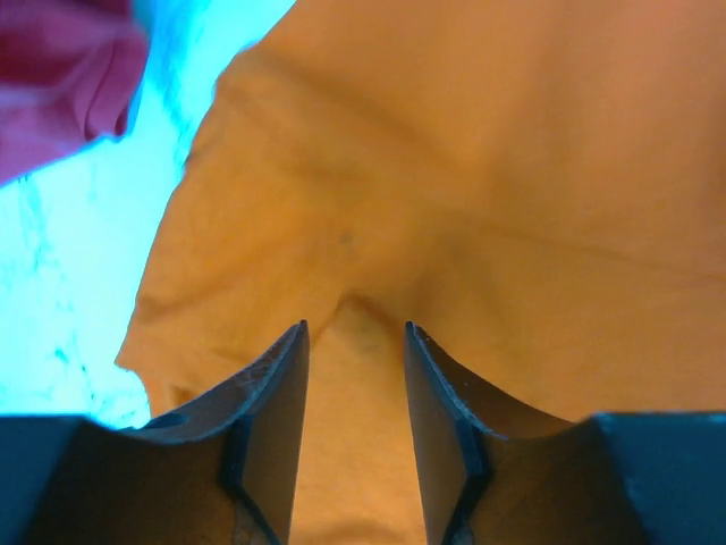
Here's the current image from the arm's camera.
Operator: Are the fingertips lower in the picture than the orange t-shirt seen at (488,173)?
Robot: Yes.
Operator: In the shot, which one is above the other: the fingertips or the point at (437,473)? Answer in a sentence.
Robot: In the shot, the fingertips are above the point at (437,473).
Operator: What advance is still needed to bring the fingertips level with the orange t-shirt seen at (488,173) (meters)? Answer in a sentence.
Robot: The along-axis distance from the fingertips to the orange t-shirt seen at (488,173) works out to 0.034 m.
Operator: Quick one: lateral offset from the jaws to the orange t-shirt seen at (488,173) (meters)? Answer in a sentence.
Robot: The arm's lateral step to align the jaws with the orange t-shirt seen at (488,173) is 0.042 m to the right.
